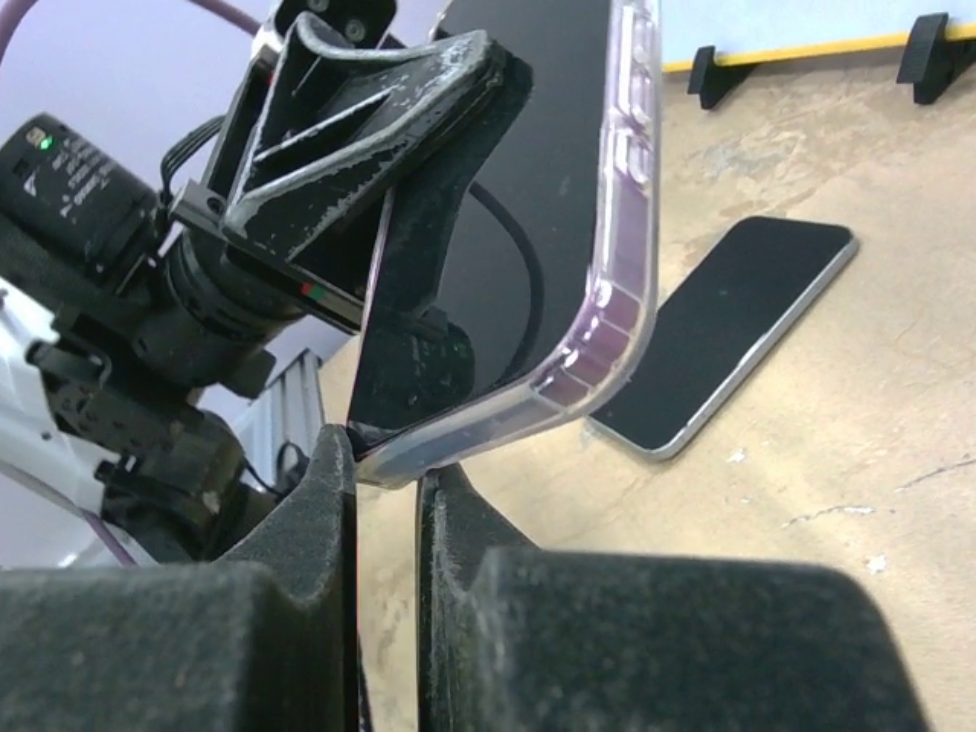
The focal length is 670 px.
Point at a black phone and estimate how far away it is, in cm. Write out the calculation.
Location: (731, 311)
Edges: (618, 438), (809, 222)
Size in the image = √((809 − 618)² + (438 − 222)²) = 288 px
Actual size ≈ 14.6 cm
Distance = focal length × actual size / size in the image = 670 × 14.6 / 288 = 34.0 cm
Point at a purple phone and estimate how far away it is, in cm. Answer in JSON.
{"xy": [510, 301], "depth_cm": 10.7}
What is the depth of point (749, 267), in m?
0.341
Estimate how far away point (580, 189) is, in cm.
10.1
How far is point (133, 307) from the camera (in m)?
0.267
